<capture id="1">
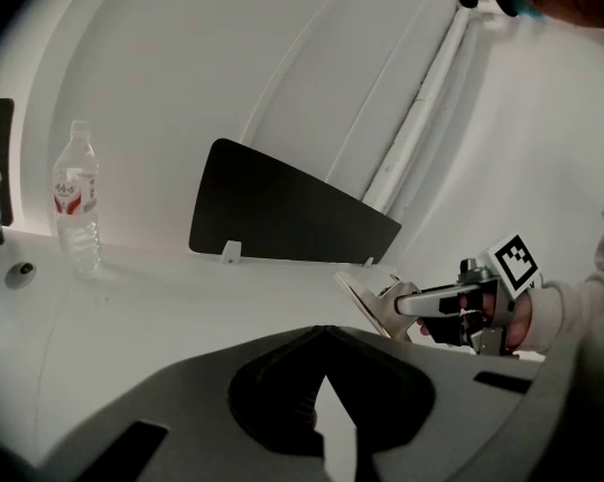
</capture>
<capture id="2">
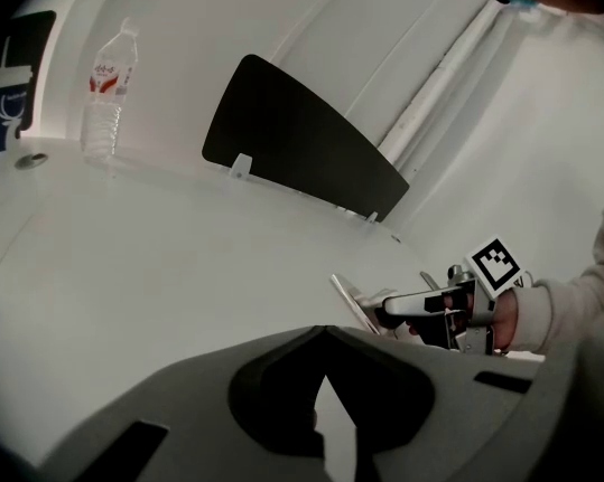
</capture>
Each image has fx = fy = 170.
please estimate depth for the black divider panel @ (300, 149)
Approximately 41.8 centimeters
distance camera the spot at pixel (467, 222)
Approximately 72.4 centimeters
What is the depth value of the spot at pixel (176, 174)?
Approximately 27.6 centimeters
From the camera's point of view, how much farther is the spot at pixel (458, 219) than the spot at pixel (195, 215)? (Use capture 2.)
Approximately 53.2 centimeters
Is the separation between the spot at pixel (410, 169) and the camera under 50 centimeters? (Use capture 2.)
No
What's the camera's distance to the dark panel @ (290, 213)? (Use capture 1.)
Approximately 44.2 centimeters
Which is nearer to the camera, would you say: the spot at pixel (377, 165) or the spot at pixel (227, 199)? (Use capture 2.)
The spot at pixel (227, 199)
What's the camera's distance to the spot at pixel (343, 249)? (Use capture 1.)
Approximately 63.6 centimeters
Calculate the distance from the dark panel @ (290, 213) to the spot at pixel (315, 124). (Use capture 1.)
Approximately 26.9 centimeters
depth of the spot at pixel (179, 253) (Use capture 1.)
Approximately 37.6 centimeters
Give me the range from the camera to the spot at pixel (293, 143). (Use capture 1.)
Approximately 43.6 centimeters
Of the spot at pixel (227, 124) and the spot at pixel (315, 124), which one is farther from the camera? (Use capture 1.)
The spot at pixel (315, 124)
